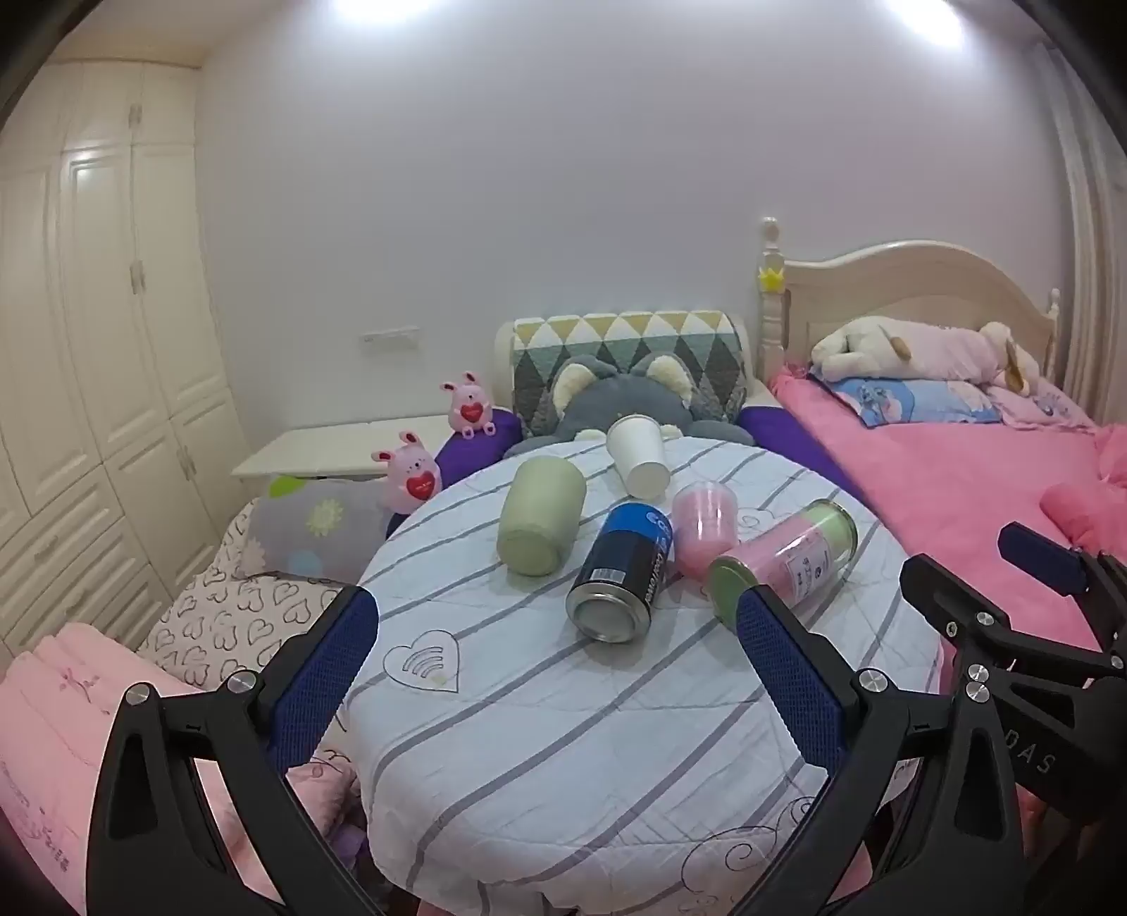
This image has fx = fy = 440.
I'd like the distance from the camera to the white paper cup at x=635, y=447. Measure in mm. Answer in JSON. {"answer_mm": 486}
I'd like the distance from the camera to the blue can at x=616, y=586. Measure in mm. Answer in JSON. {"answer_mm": 286}
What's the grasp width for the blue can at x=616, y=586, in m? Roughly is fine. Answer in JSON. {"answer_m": 0.06}
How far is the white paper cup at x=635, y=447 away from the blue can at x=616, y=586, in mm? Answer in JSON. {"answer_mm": 230}
